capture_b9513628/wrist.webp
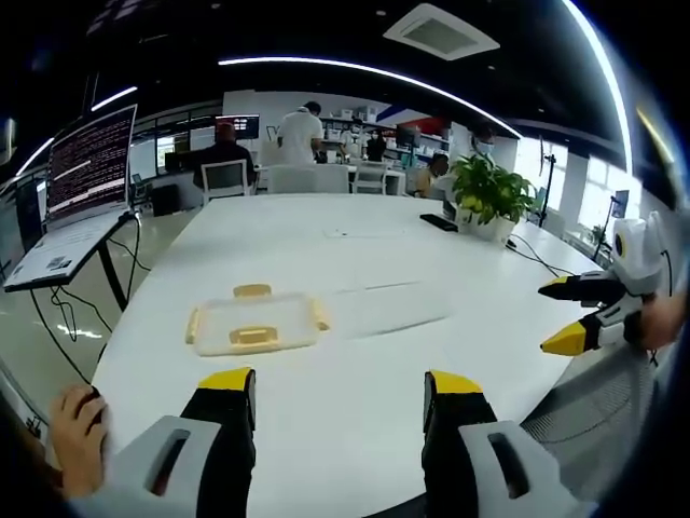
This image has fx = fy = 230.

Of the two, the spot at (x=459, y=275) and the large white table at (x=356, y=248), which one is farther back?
My answer is the large white table at (x=356, y=248).
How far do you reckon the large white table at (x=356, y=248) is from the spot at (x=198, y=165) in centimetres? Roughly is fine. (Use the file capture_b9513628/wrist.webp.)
approx 210 centimetres
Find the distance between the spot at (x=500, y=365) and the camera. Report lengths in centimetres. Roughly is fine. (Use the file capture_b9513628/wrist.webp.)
Estimated at 25 centimetres.
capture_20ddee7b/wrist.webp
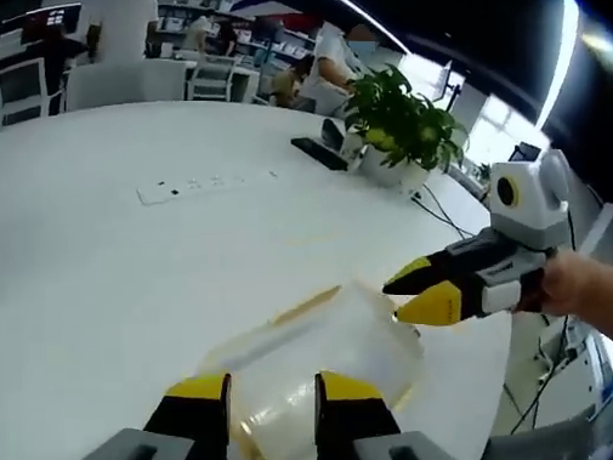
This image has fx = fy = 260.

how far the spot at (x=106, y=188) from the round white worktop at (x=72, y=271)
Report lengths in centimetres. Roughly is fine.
Around 17 centimetres, point to point.
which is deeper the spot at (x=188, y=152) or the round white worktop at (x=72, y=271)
The farther one is the spot at (x=188, y=152).
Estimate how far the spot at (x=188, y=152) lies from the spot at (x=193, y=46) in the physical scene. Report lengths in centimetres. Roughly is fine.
Close to 439 centimetres.
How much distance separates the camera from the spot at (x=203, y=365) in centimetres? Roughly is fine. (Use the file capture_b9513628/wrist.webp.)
23 centimetres from the camera.
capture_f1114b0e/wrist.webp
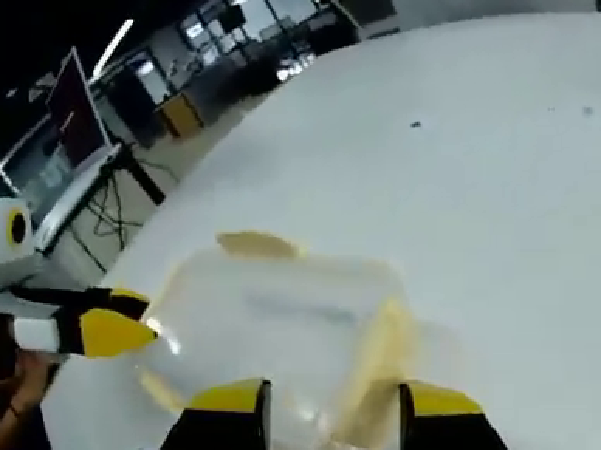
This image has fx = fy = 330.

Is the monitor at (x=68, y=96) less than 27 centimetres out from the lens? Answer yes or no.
No
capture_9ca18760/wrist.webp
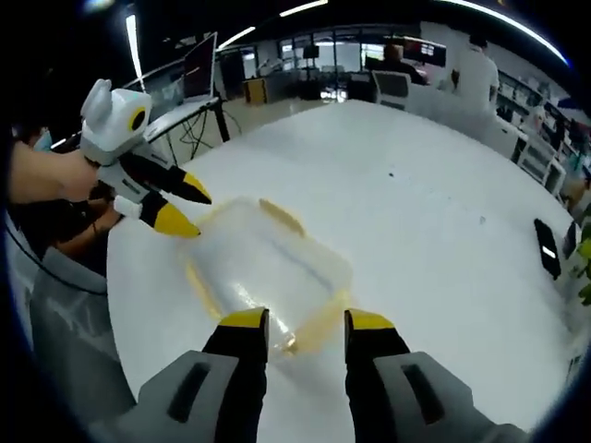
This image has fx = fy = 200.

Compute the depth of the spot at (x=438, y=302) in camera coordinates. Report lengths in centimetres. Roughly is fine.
It's roughly 18 centimetres from the lens.
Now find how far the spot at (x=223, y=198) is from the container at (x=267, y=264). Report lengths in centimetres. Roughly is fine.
18 centimetres or so.
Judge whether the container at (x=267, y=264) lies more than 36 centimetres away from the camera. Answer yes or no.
No
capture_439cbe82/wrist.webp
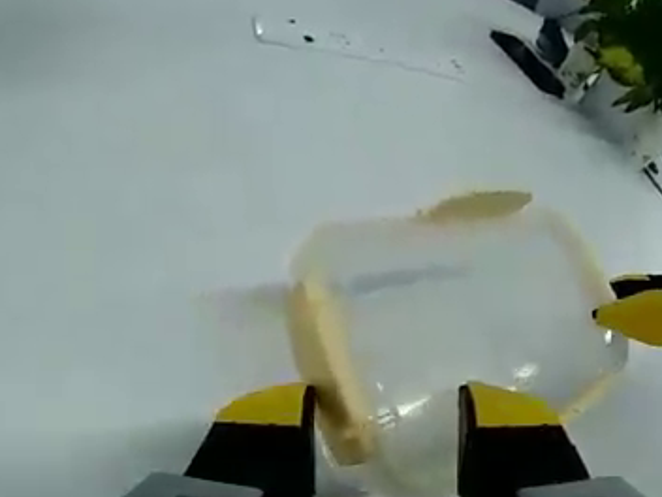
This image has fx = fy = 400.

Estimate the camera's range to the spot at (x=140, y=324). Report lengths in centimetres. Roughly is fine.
17 centimetres.
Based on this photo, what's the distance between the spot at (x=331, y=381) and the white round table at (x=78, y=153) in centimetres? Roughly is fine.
Just about 20 centimetres.
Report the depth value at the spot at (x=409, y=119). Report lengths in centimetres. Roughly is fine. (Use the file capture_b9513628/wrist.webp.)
That's 511 centimetres.
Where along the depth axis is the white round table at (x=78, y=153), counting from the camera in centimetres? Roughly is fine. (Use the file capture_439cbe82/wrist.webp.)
The white round table at (x=78, y=153) sits about 20 centimetres away.
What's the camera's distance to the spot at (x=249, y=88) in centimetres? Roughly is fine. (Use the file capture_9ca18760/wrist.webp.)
Around 386 centimetres.
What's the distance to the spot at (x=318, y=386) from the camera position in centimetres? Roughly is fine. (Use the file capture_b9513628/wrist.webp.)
About 23 centimetres from the camera.
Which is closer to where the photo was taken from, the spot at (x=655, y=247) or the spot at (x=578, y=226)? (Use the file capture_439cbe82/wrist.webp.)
The spot at (x=578, y=226), I think.
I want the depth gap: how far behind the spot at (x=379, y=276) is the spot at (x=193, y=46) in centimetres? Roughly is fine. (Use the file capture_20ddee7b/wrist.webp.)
286 centimetres more distance.
